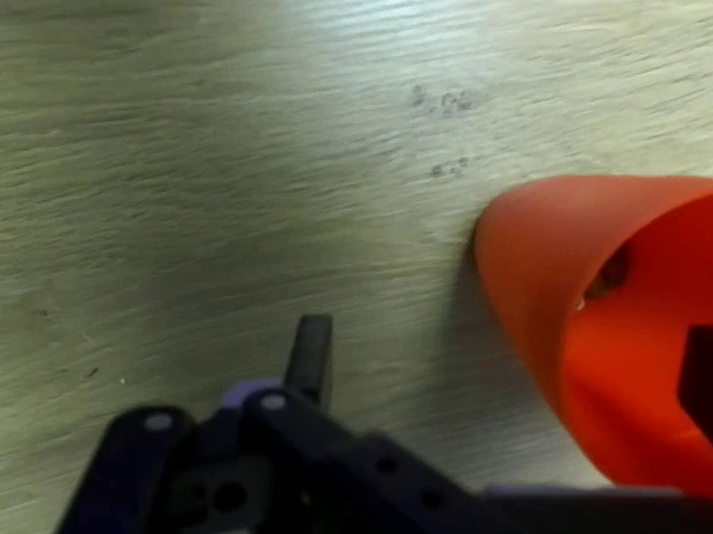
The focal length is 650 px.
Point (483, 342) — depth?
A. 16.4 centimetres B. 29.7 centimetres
B
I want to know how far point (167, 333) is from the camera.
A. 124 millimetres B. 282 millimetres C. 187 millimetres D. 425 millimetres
B
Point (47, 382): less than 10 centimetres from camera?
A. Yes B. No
B
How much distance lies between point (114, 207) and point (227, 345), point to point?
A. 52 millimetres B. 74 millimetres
B
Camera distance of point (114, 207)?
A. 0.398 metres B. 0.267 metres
B
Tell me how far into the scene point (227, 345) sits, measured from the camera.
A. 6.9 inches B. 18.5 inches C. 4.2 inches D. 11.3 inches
D
